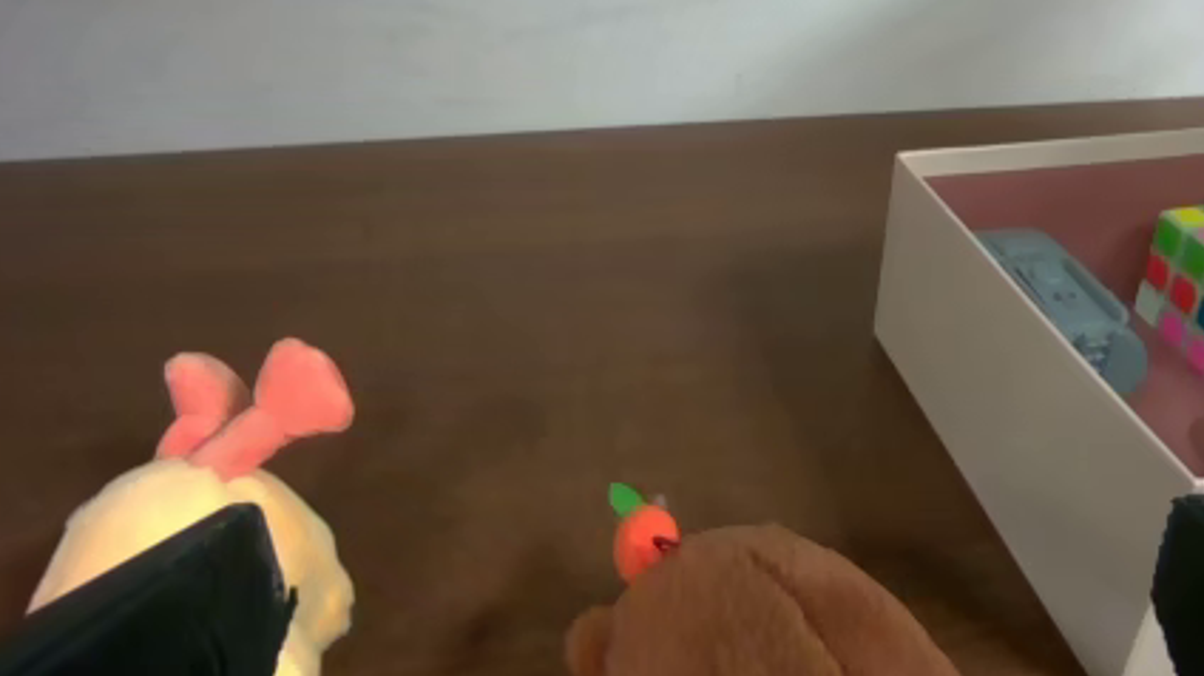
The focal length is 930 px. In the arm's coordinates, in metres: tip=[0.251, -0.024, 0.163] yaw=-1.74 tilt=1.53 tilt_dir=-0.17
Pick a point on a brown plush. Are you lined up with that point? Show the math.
Brown plush: pixel (756, 643)
Where the gripper would land if lowered straight down: below the picture
Error right in the picture ≈ 0.009 m
Error up in the picture ≈ 0.056 m
Picture right, in the arm's axes = (cos(yaw), sin(yaw)) = (cos(-1.74), sin(-1.74)) = (-0.168, -0.986)
Picture up, in the arm's axes = (-sin(yaw), cos(yaw)) = (0.986, -0.168)
Move = error right · picture right + error up · picture up = 0.009 · (-0.168, -0.986) + 0.056 · (0.986, -0.168) = (0.054, -0.018) m
Target = tip + move = (0.251, -0.024) + (0.054, -0.018) = (0.305, -0.042) m
Length of the move = √(0.054² + (-0.018)²) = 0.057 m
Lined up (within 0.02 m)? 0.057 ≥ 0.02, so no
